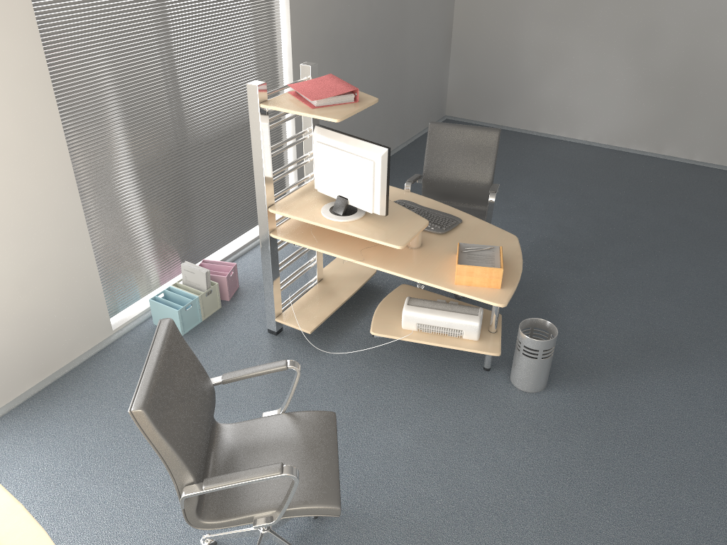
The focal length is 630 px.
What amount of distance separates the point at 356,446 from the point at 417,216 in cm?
125

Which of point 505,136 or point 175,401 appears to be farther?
point 505,136

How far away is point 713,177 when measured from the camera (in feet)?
20.3

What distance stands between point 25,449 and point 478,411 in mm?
2329

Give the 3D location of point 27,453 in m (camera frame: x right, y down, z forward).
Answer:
(-1.67, 0.90, 3.12)

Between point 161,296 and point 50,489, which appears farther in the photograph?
point 161,296

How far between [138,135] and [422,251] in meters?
1.83

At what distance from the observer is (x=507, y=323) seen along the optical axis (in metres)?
4.09

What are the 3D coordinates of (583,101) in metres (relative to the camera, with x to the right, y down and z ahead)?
(2.37, -1.84, 6.80)

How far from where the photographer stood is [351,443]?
10.5 feet

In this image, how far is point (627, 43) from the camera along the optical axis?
20.7 feet

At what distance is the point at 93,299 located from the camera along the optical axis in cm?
369

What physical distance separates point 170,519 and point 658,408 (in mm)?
2583

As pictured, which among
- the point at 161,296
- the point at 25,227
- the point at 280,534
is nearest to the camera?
the point at 280,534

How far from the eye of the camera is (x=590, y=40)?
21.3 feet

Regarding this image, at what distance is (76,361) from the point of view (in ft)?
12.1

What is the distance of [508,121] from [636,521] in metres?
5.35

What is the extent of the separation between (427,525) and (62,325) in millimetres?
2278

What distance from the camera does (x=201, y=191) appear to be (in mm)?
4356

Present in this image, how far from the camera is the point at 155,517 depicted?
2817 mm

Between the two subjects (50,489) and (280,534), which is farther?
(50,489)

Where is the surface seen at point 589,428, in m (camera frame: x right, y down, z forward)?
(1.19, 0.82, 3.31)

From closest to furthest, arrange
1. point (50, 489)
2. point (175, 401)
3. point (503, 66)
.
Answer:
point (175, 401) → point (50, 489) → point (503, 66)
